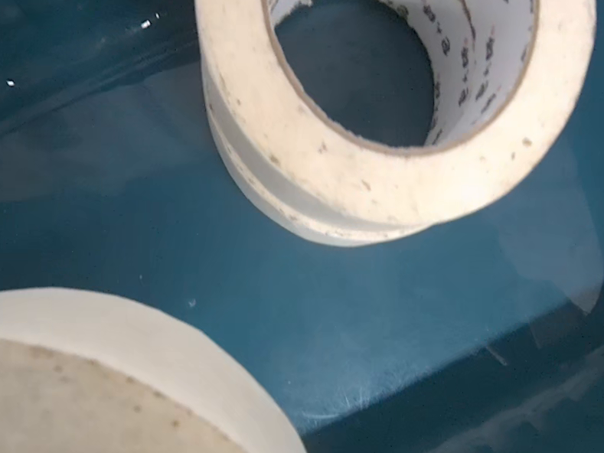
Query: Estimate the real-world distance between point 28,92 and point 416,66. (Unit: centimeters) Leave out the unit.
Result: 16.0
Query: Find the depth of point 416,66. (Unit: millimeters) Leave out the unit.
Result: 233
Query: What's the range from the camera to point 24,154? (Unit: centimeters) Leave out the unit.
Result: 20.9
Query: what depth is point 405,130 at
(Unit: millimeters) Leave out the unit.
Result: 231
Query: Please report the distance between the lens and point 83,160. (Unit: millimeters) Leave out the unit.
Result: 212
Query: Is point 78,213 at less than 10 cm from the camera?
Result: Nope.
